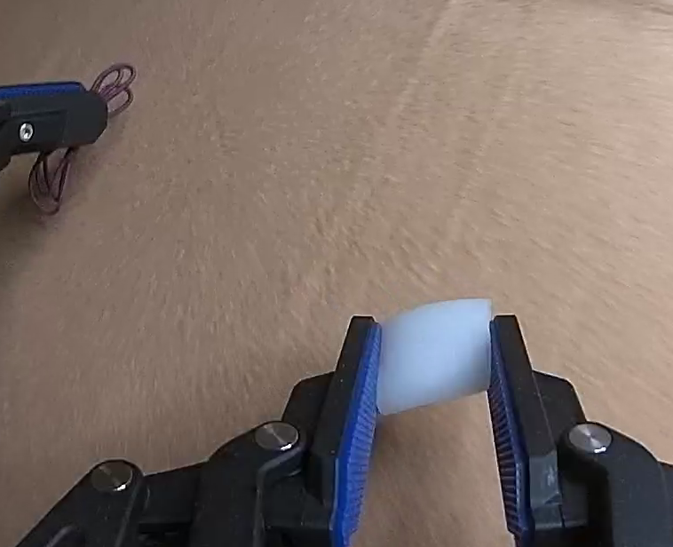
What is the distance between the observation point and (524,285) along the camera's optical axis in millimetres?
144

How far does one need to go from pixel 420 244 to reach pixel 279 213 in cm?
4.6

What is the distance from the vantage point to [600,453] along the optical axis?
71mm

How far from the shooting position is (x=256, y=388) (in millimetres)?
156

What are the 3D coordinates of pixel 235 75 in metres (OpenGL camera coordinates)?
(-0.039, 0.072, -0.192)

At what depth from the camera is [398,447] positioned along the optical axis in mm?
142

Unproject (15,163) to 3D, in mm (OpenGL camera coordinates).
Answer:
(-146, 42, -211)

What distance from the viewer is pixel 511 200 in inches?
5.96

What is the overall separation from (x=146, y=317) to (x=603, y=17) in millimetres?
187

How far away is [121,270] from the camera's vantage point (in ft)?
0.588

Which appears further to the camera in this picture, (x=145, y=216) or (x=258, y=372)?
(x=145, y=216)

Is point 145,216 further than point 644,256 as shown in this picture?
Yes

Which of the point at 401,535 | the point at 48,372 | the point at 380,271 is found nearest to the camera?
the point at 401,535

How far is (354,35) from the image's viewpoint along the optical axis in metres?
0.183

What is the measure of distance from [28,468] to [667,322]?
215 mm

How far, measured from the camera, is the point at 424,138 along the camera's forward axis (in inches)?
6.47

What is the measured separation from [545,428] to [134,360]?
0.133 meters

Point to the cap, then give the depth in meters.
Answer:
[436,359], 0.116 meters
